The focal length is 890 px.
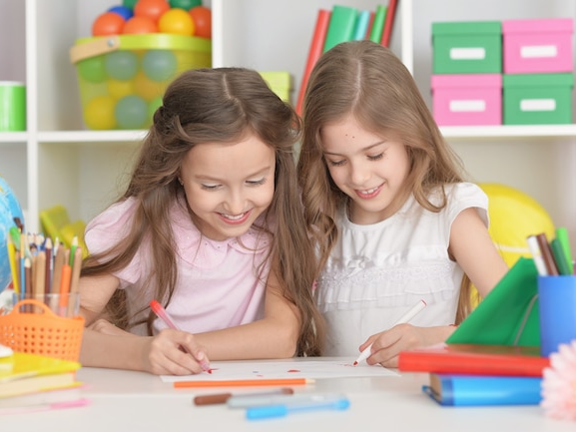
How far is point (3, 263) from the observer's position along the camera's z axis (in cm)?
121

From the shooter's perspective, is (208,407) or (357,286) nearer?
(208,407)

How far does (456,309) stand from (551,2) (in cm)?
138

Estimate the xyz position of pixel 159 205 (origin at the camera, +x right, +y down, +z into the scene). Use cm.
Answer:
(-22, -2, 153)

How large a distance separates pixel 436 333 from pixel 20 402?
0.65 metres

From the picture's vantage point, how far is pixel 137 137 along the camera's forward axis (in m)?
2.41

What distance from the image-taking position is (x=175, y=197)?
1.57 m

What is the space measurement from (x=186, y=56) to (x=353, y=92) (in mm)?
1065

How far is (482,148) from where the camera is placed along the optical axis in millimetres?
2664

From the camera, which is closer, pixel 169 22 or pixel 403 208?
pixel 403 208

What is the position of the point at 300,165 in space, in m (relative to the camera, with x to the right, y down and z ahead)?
(0.02, -0.09, 1.56)

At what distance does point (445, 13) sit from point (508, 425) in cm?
207

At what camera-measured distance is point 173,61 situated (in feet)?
7.97

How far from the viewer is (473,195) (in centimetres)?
151

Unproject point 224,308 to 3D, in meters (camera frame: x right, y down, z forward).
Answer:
(-0.11, 0.17, 1.58)

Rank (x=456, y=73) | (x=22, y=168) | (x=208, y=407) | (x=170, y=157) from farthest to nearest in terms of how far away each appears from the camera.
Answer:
1. (x=22, y=168)
2. (x=456, y=73)
3. (x=170, y=157)
4. (x=208, y=407)

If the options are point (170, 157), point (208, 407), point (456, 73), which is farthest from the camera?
point (456, 73)

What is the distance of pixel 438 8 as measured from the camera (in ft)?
8.71

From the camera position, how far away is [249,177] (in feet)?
4.58

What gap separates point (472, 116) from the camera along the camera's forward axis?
91.9 inches

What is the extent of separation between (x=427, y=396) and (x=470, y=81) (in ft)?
5.14

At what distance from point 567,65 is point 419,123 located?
0.96m

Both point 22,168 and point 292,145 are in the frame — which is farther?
point 22,168
